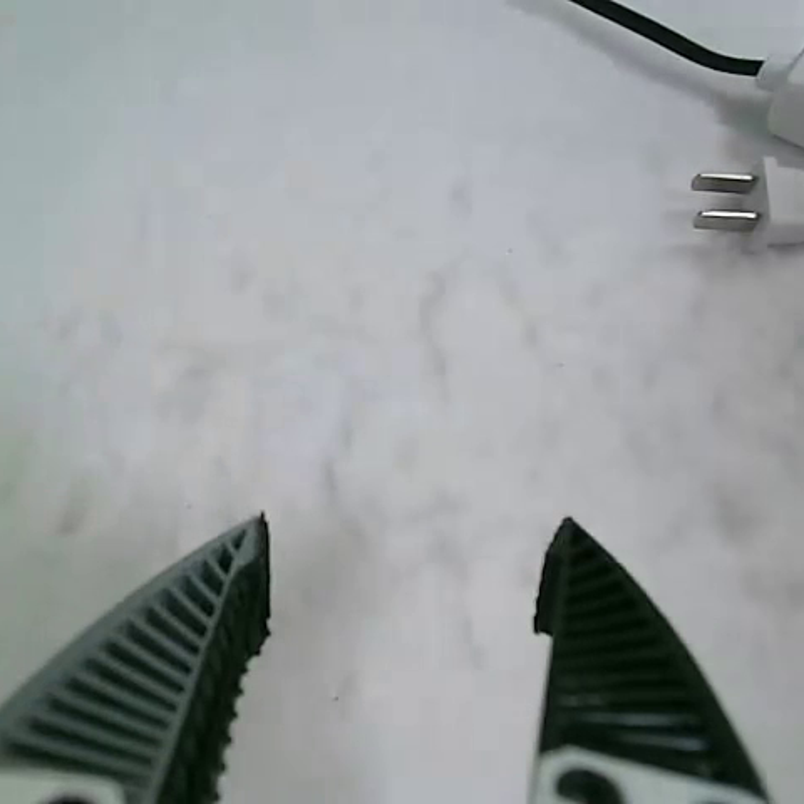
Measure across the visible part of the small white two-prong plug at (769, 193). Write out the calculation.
True size ≈ 2.4 cm
Endpoints: (768, 158), (772, 245)
Size in the image = √((772 − 768)² + (245 − 158)²) = 87 px
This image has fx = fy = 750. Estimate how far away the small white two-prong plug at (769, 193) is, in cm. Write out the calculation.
Depth = focal length × true size / size in the image = 750 × 2.4 / 87 = 20.7 cm
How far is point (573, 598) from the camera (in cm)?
10.5
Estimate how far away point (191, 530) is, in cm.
19.9
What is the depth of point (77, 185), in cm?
26.7
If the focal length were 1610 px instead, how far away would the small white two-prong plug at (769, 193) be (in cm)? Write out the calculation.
Depth = focal length × true size / size in the image = 1610 × 2.4 / 87 = 44.4 cm
